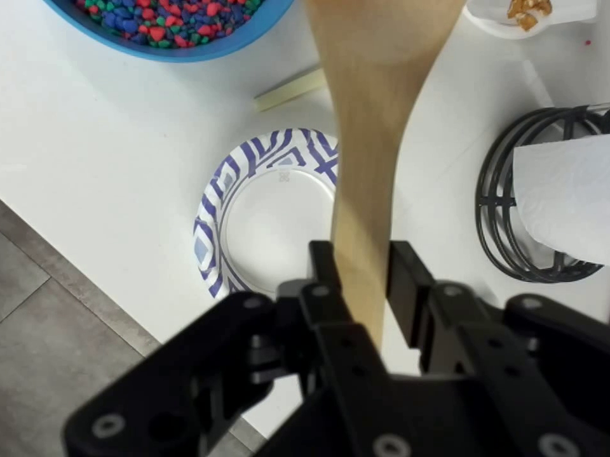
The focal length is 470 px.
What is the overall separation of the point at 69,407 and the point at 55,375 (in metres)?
0.093

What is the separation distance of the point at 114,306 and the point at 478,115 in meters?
1.018

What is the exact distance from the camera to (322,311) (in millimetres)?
118

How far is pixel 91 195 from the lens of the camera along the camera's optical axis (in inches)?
12.30

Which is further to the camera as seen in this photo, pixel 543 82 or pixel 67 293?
pixel 67 293

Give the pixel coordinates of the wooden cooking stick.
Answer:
[366,127]

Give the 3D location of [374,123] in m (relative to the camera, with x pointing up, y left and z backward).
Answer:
(0.038, -0.025, -0.173)

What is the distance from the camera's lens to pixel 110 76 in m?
0.307

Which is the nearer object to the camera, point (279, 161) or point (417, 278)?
point (417, 278)

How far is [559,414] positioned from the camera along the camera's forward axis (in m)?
0.078

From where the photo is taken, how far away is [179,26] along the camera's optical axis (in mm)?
277

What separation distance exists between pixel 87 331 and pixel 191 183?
0.972m

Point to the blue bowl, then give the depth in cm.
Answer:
[182,56], 26.3 cm

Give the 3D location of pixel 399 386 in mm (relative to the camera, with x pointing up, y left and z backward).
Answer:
(-31, -18, -93)

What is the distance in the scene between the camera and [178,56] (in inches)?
10.32

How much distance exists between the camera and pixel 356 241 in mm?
172

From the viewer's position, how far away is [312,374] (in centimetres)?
10.7

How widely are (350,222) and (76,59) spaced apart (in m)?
0.235

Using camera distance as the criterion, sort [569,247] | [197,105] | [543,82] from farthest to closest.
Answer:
[543,82]
[569,247]
[197,105]
